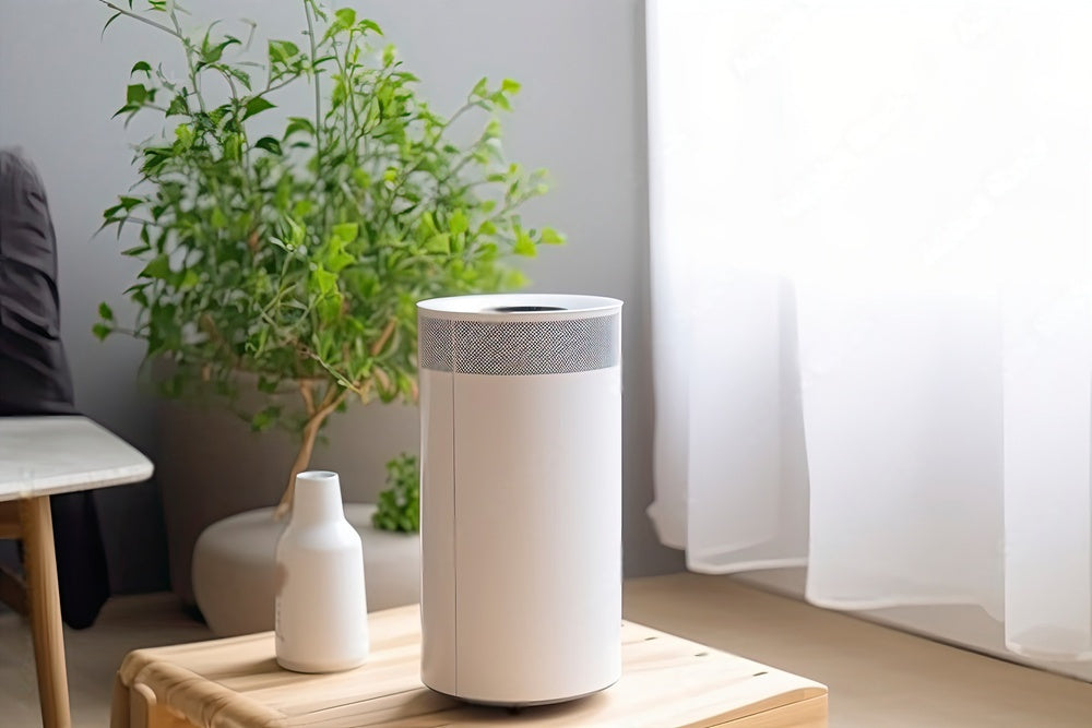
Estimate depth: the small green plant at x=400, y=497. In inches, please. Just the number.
113.8
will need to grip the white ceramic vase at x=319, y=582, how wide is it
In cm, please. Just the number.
8.9
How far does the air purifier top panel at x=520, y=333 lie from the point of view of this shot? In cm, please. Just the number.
205.0
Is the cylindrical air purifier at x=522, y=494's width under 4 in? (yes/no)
no
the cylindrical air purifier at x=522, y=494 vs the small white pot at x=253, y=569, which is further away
small white pot
